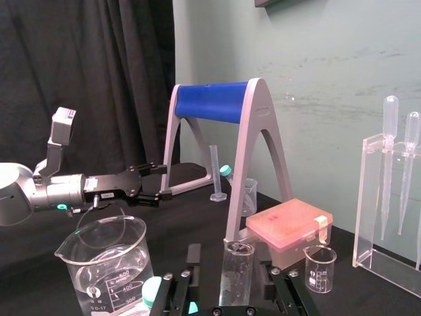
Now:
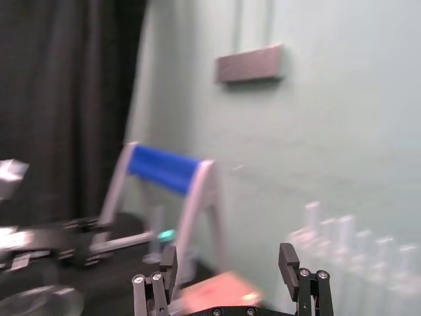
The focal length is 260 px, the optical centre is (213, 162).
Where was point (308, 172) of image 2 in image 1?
[378, 86]
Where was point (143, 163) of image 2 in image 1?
[190, 103]
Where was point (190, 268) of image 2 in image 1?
[251, 200]
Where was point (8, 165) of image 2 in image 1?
[60, 111]
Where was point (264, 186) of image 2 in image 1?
[324, 114]
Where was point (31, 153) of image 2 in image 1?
[92, 122]
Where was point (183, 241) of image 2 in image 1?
[240, 165]
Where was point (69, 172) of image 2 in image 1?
[127, 134]
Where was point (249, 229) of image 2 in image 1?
[312, 164]
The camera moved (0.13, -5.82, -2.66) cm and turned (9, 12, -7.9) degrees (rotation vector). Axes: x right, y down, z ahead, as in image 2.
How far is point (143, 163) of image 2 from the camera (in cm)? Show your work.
Match in image 1: (190, 103)
Lens distortion: small
Corrected for the turn = (190, 103) rotated by (-9, -12, 7.9) degrees = (140, 137)
Disparity in y = 137 − 163 = -26 px
Pixels from centre = 137 − 162 = -25 px
Depth = (focal length × move down − pixels from centre × move ahead) / disparity = (260 × (-5.82) − (-25) × (-2.66)) / (-26) = (-1513.2 − 66.5) / (-26) = -1579.7 / (-26) = 60.8 cm
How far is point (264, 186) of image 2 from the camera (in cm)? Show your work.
Match in image 1: (324, 114)
Lens distortion: small
Corrected for the turn = (324, 114) rotated by (-9, -12, 7.9) degrees = (266, 168)
Disparity in y = 168 − 186 = -18 px
Pixels from centre = 168 − 162 = 6 px
Depth = (focal length × move down − pixels from centre × move ahead) / disparity = (260 × (-5.82) − 6 × (-2.66)) / (-18) = (-1513.2 − (-15.96)) / (-18) = -1497.24 / (-18) = 83.2 cm
